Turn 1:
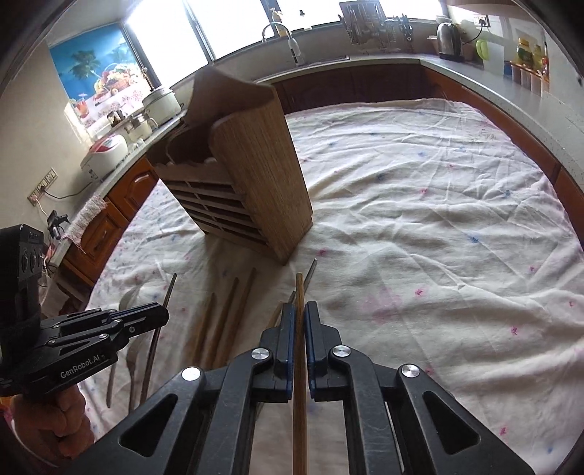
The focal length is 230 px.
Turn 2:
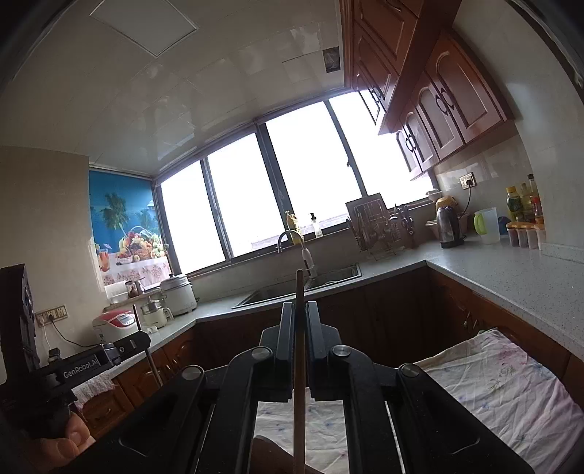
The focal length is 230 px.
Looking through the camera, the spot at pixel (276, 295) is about 153.2 cm away.
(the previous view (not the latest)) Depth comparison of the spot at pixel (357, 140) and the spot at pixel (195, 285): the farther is the spot at pixel (357, 140).
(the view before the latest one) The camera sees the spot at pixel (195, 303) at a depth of 21.5 cm.
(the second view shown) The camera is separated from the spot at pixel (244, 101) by 153.6 cm.
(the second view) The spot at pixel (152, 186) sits 209.2 cm from the camera.
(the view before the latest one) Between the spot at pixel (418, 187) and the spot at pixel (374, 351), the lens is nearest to the spot at pixel (374, 351).
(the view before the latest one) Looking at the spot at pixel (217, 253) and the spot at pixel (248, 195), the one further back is the spot at pixel (217, 253).
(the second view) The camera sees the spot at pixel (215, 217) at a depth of 205.7 cm.
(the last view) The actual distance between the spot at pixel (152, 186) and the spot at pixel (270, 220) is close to 147.6 cm.
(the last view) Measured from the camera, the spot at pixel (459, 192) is 129.0 cm away.
